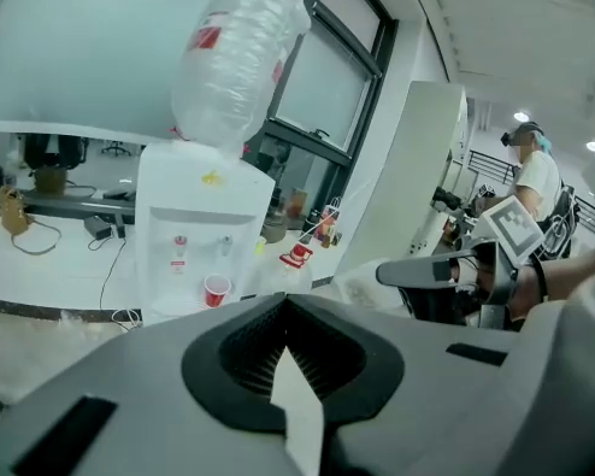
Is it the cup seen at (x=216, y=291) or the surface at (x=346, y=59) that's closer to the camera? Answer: the cup seen at (x=216, y=291)
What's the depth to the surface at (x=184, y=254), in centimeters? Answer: 41.8 cm
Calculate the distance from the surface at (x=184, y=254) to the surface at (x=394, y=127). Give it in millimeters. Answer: 1599 mm
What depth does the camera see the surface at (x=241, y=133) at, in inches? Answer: 13.8 in
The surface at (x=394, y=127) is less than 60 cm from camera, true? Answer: no
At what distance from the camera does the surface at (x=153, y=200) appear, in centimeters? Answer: 28.3 cm
